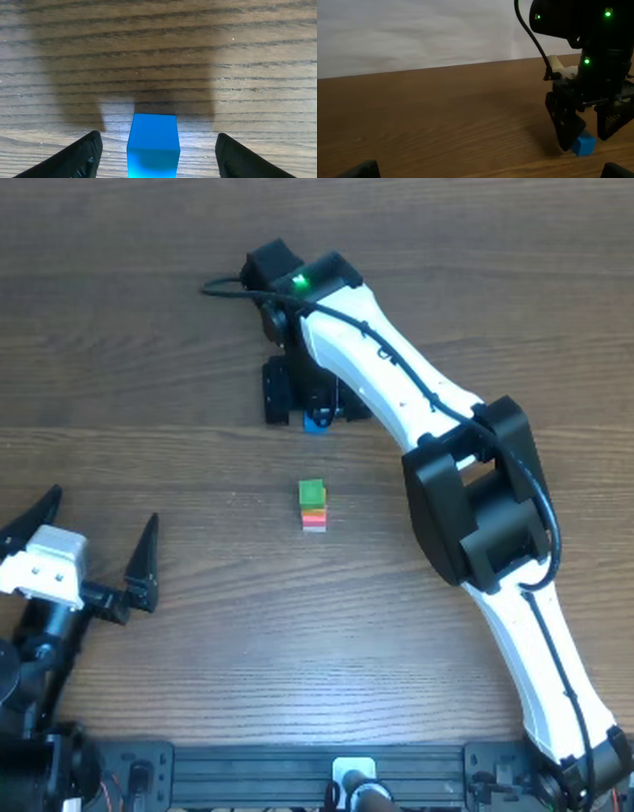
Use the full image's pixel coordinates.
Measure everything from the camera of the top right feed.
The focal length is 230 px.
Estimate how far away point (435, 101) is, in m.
0.485
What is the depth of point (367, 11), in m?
0.530
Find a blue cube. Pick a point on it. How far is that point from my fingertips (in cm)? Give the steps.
Where the fingertips would meet: at (488, 176), depth ≈ 9.7 cm
Blue cube: at (584, 144), depth ≈ 34.2 cm
Ahead = object depth - fingertip depth = 34.2 - 9.7 = 24.5 cm
Right of the fingertips ≈ 14.4 cm
Down from the fingertips ≈ 4.2 cm
Straight-line distance = sqrt(ahead^2 + right^2 + down^2) = sqrt(24.5^2 + 14.4^2 + 4.2^2) = 28.7 cm
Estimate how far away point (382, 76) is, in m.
0.585
